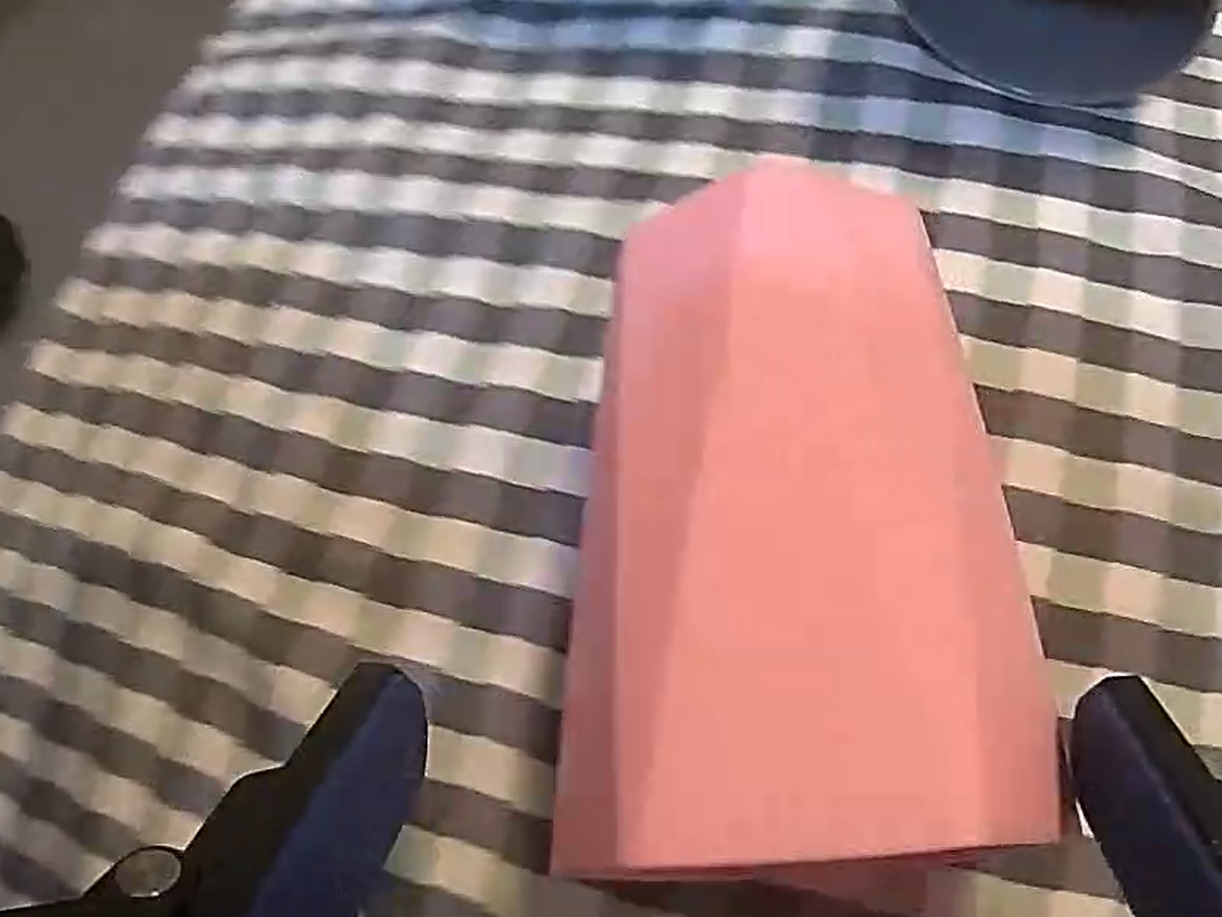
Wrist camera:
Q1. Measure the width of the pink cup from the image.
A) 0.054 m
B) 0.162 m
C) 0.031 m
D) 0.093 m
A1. A) 0.054 m

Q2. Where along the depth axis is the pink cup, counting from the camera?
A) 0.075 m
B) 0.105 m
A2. B) 0.105 m

